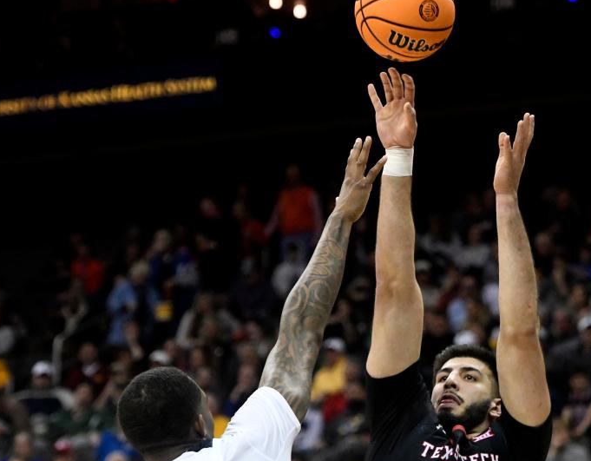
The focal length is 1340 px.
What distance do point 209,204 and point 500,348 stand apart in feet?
52.9

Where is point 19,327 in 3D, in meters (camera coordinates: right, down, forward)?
(-4.28, 1.51, 20.68)

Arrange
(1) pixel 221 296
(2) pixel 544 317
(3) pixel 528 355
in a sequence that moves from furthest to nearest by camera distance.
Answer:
(1) pixel 221 296 → (2) pixel 544 317 → (3) pixel 528 355

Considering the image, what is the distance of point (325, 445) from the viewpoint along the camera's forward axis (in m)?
14.0

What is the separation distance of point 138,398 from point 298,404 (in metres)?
0.51

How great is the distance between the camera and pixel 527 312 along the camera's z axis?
15.6ft

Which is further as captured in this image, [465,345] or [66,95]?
[66,95]

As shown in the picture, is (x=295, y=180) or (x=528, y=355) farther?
(x=295, y=180)

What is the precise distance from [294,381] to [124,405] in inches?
22.0

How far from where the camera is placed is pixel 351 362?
14.8 m

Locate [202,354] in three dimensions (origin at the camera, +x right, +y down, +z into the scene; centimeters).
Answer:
(-113, 151, 1618)

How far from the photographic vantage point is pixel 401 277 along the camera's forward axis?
16.2 feet

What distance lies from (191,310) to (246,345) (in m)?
2.18

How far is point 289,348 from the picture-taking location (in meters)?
4.39

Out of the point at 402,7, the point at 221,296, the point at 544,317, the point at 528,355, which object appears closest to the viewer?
the point at 528,355

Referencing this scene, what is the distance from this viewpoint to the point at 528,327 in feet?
15.5

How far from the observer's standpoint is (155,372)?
409cm

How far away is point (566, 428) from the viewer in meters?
12.8

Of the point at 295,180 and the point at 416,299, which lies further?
the point at 295,180

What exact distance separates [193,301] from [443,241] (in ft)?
11.8

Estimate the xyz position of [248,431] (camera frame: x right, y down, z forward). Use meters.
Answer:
(-0.14, 0.60, 3.98)

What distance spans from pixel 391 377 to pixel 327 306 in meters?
0.53

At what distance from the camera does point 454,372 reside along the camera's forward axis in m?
5.04
